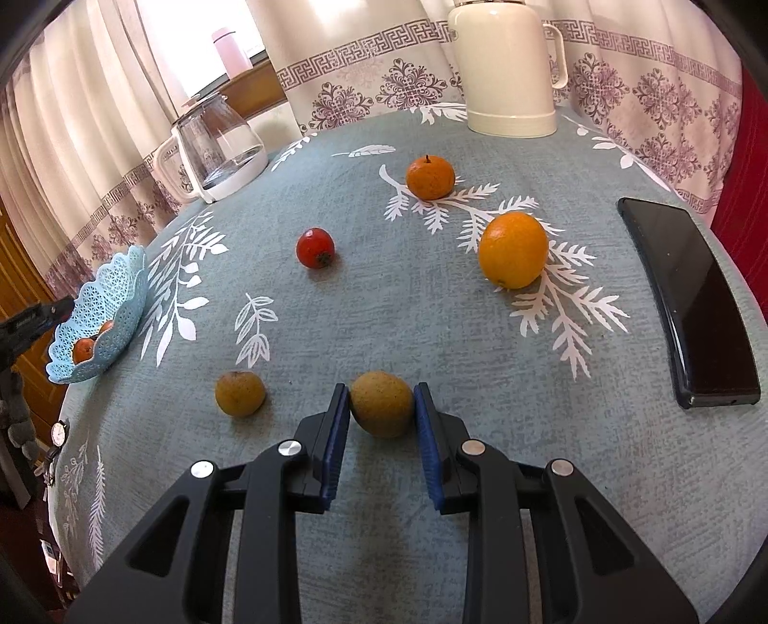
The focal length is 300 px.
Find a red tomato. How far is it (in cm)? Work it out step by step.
Location: (316, 250)
Opposite edges: (315, 227), (315, 268)
Size in pixels = 268 − 227 = 41 px
Actual size ≈ 2.9 cm
Distance = focal length × actual size ÷ size in pixels = 300 × 2.9 ÷ 41 = 21.2 cm
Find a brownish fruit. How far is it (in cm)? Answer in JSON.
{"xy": [430, 176], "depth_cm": 20.8}
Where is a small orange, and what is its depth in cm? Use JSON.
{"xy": [513, 247], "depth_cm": 13.0}
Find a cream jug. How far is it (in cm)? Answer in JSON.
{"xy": [516, 81], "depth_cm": 22.9}
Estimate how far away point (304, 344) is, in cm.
16.6
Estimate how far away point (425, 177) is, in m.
0.21
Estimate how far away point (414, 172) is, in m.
0.21
